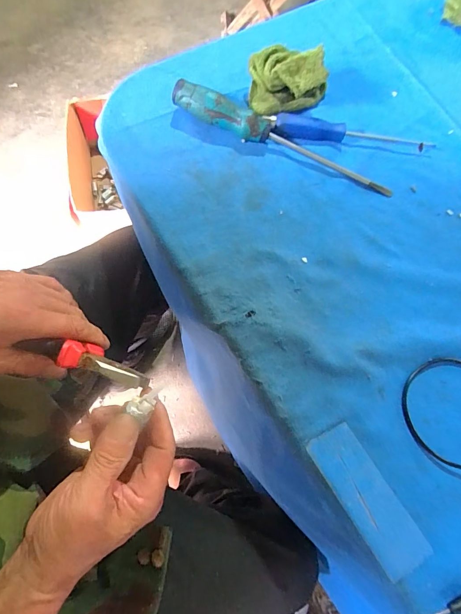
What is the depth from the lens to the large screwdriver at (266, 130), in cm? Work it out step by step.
Edge pixels: (173, 89), (391, 194)
True size across the view ≈ 25.5 cm
Size in the image = √((391 − 173)² + (194 − 89)²) = 242 px
Focal length ≈ 340 px
Distance = focal length × true size ÷ size in the image = 340 × 25.5 ÷ 242 = 35.8 cm
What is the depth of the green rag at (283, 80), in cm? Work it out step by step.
Edge pixels: (249, 72), (327, 72)
True size across the view ≈ 8.6 cm
Size in the image = 327 − 249 = 78 px
Distance = focal length × true size ÷ size in the image = 340 × 8.6 ÷ 78 = 37.5 cm
